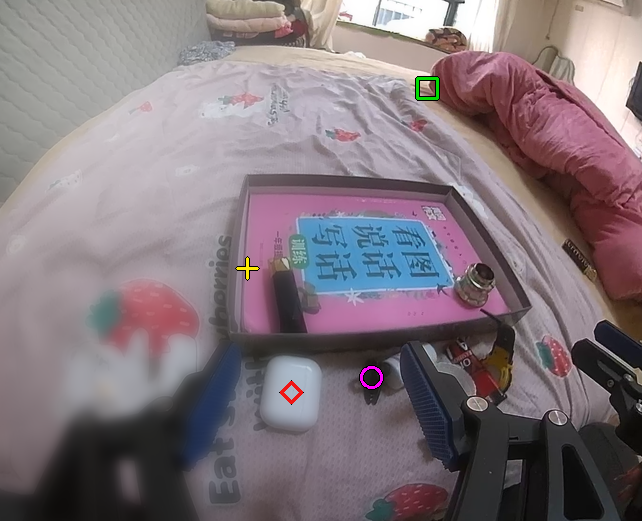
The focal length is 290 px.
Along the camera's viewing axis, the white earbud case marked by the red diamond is 7.9 inches out.
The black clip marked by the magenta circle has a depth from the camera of 8.8 inches.
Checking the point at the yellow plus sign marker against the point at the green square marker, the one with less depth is the point at the yellow plus sign marker.
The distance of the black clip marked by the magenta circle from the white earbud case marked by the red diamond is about 2.6 inches.
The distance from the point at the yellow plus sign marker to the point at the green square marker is 50.1 inches.
